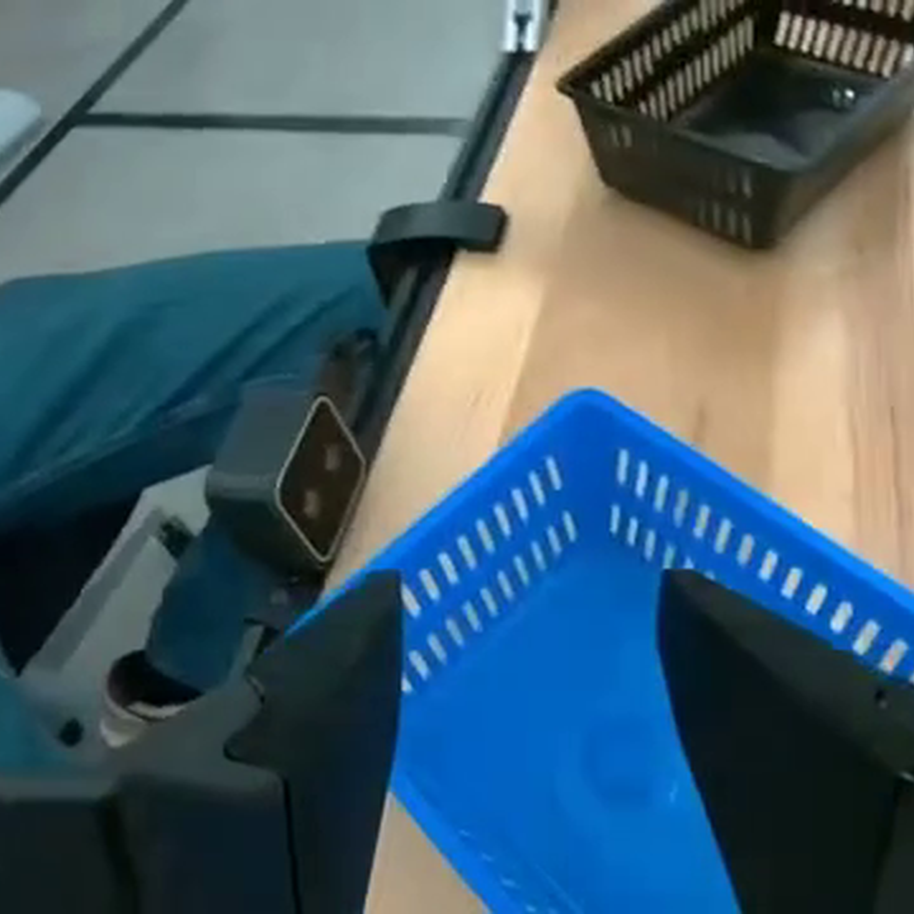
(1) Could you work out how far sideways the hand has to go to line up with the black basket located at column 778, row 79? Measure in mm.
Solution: Probably 149 millimeters to the right.
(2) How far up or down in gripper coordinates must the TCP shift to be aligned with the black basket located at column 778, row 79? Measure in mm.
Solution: Move 90 millimeters up.
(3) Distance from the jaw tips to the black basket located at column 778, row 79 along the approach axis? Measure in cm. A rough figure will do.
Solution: Roughly 35 centimeters ahead of the tips.
